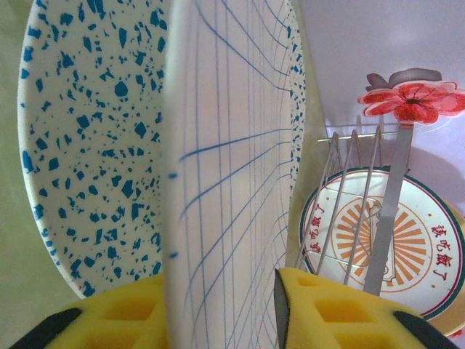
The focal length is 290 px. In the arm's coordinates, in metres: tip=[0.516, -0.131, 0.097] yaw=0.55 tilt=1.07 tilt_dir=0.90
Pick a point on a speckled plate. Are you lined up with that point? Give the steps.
Speckled plate: at (92, 68)
Going straight down, the gripper lands at: (116, 225)
Error right in the picture ≈ -0.007 m
Error up in the picture ≈ 0.065 m
Picture right, in the arm's axes = (cos(yaw), sin(yaw)) = (cos(0.55), sin(0.55)) = (0.853, 0.523)
Picture up, in the arm's axes = (-sin(yaw), cos(yaw)) = (-0.523, 0.853)
Move = error right × picture right + error up × picture up = -0.007 × (0.853, 0.523) + 0.065 × (-0.523, 0.853) = (-0.040, 0.052) m
Goal = tip + move = (0.516, -0.131) + (-0.040, 0.052) = (0.476, -0.079) m
Length of the move = √((-0.040)² + 0.052²) = 0.066 m
Lined up (within 0.02 m)? 0.066 ≥ 0.02, so no
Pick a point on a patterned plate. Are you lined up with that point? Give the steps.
Patterned plate: at (425, 269)
Going straight down, the gripper lands at: (116, 225)
Error right in the picture ≈ 0.285 m
Error up in the picture ≈ -0.118 m
Picture right, in the arm's axes = (cos(yaw), sin(yaw)) = (cos(0.55), sin(0.55)) = (0.853, 0.523)
Picture up, in the arm's axes = (-sin(yaw), cos(yaw)) = (-0.523, 0.853)
Move = error right × picture right + error up × picture up = 0.285 × (0.853, 0.523) + (-0.118) × (-0.523, 0.853) = (0.305, 0.048) m
Goal = tip + move = (0.516, -0.131) + (0.305, 0.048) = (0.821, -0.083) m
Length of the move = √(0.305² + 0.048²) = 0.309 m
Lined up (within 0.02 m)? 0.309 ≥ 0.02, so no
